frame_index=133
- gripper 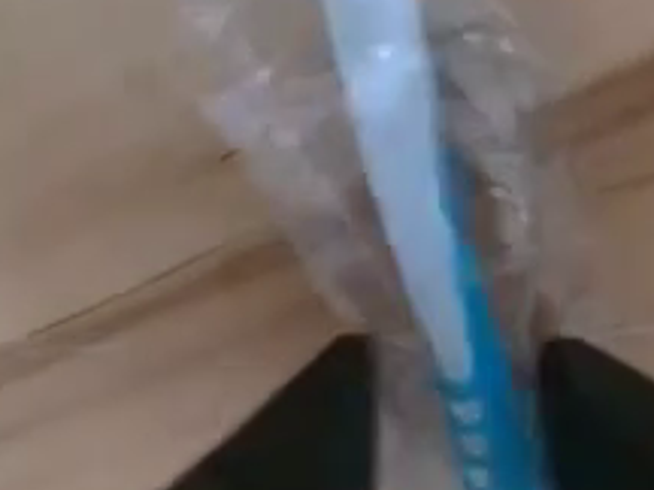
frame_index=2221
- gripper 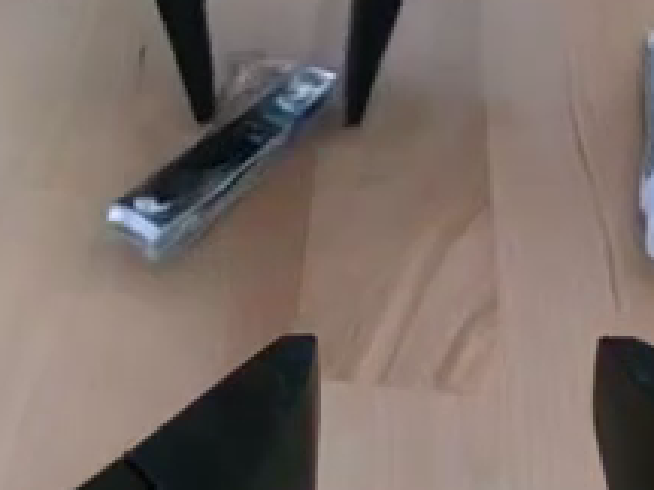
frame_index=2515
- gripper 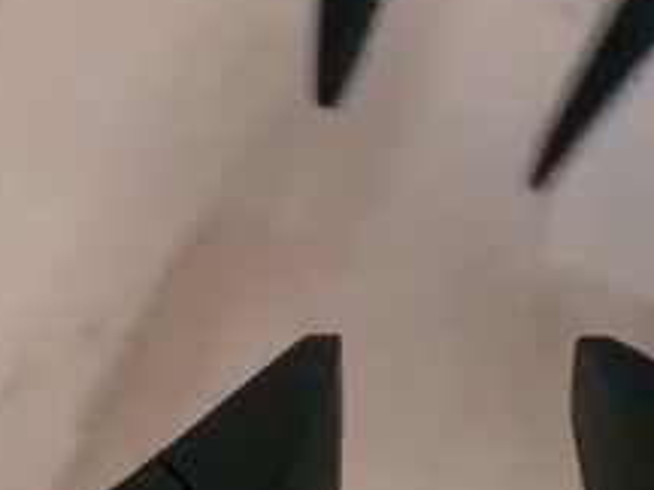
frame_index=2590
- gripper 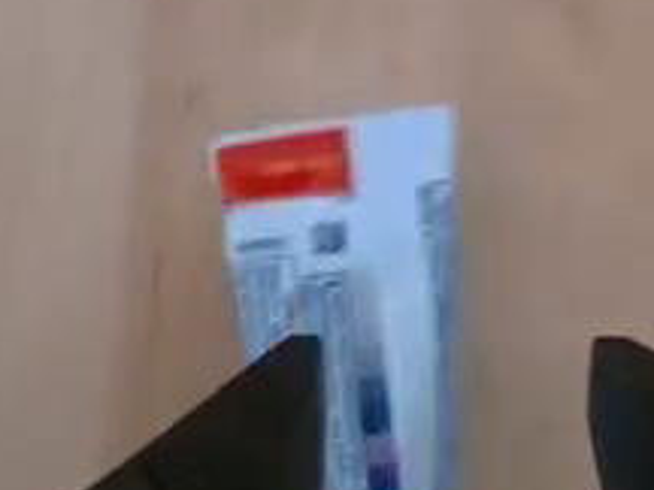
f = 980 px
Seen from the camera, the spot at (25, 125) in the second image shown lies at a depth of 0.26 meters.
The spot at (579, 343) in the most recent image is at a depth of 0.15 meters.
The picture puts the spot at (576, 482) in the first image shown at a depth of 0.09 meters.
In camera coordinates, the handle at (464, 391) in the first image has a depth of 0.10 meters.
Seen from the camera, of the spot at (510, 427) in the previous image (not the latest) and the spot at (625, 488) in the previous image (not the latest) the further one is the spot at (510, 427) in the previous image (not the latest).
